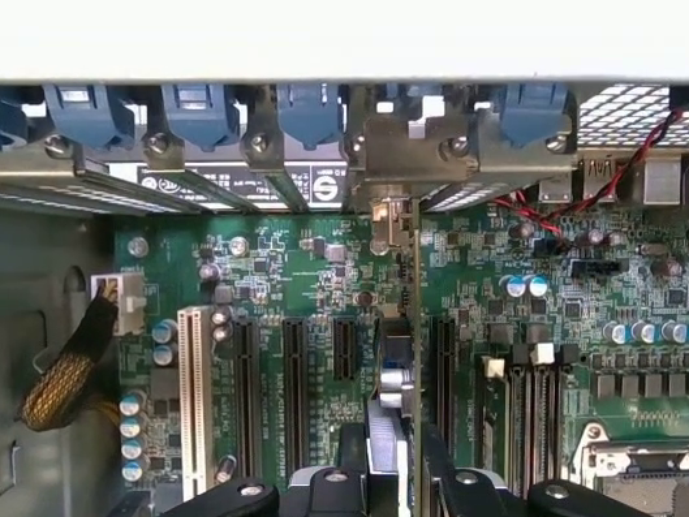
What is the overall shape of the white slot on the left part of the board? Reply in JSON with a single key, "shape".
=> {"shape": "long narrow rectangle"}
What is the true 3D distance from the green motherboard located at [586, 289] to the blue plastic retention clips located at [202, 110], in inches? Format: JSON
=> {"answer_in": 7.2}
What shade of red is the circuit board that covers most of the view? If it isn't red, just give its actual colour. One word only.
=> Green
Report the point-to-point distance between the spot at pixel [681, 56] and the spot at pixel [241, 245]. I need it in inches. Format: JSON
=> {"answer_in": 6.8}
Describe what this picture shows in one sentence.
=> A robot gripper reaches into an open computer case, holding an upright card over a circuit board with expansion slots, capacitors and cables, below a row of blue plastic clips.
Which of the blue plastic retention clips located at [202, 110] or the green motherboard located at [586, 289] is the shorter distance from the camera? Format: JSON
=> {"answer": "blue plastic retention clips"}
